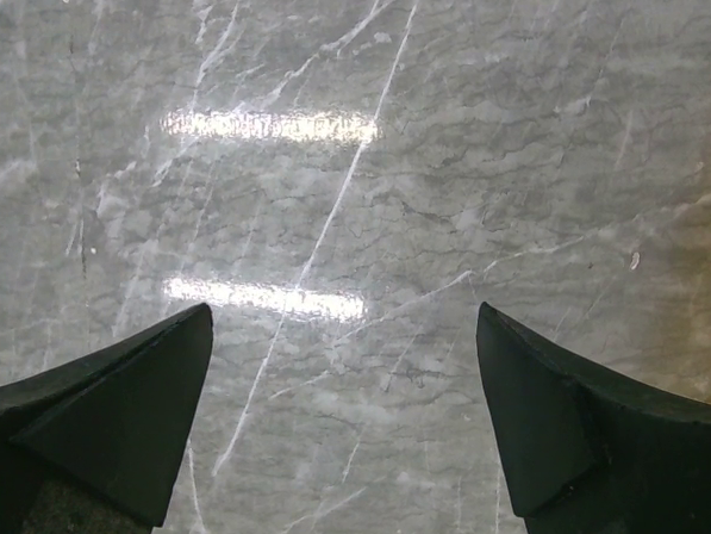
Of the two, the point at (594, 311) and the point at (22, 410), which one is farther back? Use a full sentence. Comparing the point at (22, 410) and the point at (594, 311), the more distant object is the point at (594, 311).
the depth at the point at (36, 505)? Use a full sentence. The camera is separated from the point at (36, 505) by 7.1 centimeters.
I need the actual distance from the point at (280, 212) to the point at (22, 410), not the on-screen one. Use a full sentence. Measured in 3D, the distance from the point at (280, 212) to the point at (22, 410) is 21.5 centimeters.
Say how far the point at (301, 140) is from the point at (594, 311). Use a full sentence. Between the point at (301, 140) and the point at (594, 311), the distance is 18.6 centimeters.
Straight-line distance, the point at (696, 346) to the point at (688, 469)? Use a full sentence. The segment joining the point at (696, 346) and the point at (688, 469) has a length of 23.1 centimeters.
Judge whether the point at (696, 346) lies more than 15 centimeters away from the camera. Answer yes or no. Yes.
